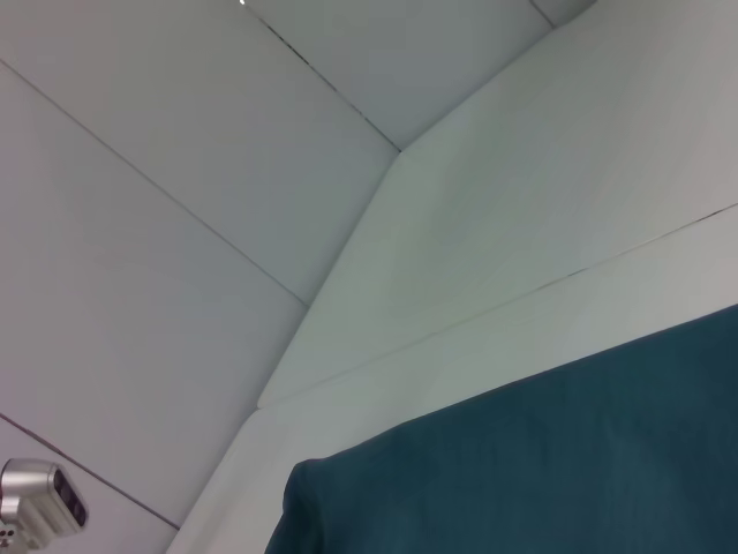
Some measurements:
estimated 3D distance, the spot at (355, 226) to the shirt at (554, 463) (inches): 35.8
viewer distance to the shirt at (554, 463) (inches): 16.4
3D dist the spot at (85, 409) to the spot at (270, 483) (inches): 12.4
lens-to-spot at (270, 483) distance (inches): 31.6
